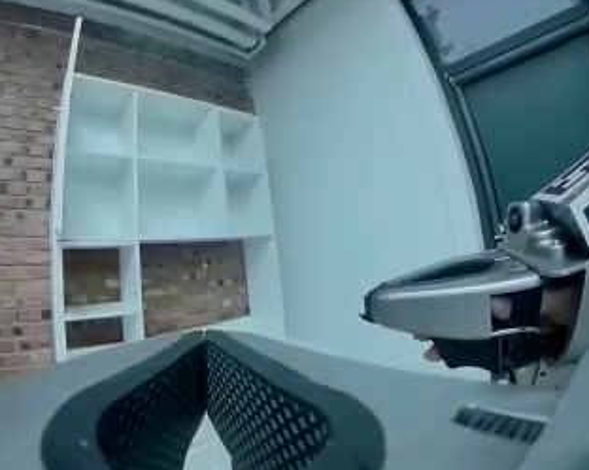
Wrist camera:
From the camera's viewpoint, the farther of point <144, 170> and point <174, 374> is point <144, 170>.
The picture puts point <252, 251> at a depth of 1.56 m.
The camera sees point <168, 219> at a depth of 1.27 m.
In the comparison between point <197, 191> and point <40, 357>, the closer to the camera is point <40, 357>.
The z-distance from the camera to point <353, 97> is 1.43 m.
